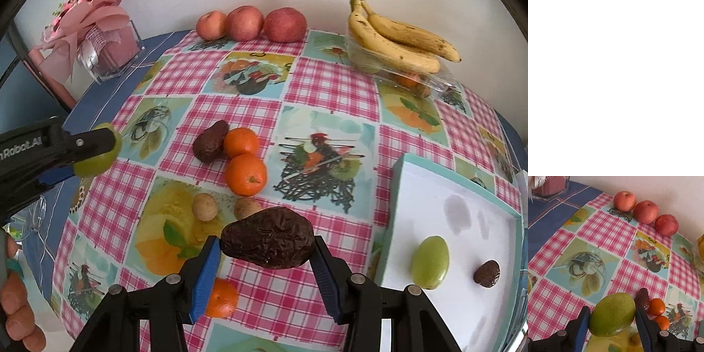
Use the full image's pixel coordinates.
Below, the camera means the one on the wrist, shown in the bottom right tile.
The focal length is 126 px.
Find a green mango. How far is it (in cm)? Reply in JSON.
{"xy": [612, 314], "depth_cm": 9.9}
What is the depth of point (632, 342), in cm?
20.2
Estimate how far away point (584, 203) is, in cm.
33.5
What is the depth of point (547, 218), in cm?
27.2
